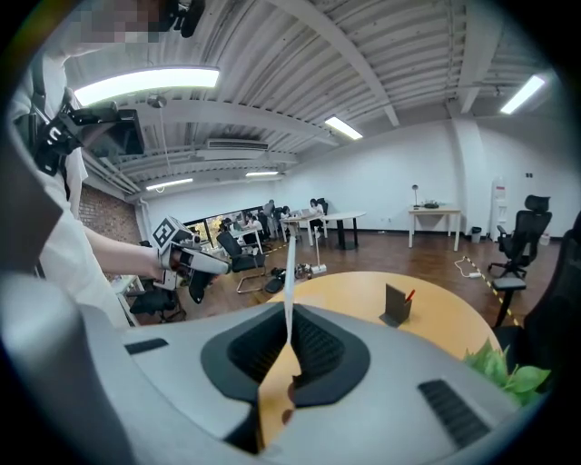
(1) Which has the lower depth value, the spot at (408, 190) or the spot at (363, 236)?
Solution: The spot at (408, 190)
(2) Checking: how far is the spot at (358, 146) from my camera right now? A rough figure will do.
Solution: 3.2 m
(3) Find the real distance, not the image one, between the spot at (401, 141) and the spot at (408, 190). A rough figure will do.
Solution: 1.2 m
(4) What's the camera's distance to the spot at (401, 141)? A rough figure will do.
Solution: 2.4 m
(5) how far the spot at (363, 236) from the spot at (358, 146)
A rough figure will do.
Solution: 2.5 m
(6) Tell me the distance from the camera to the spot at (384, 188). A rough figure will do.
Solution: 3.1 m
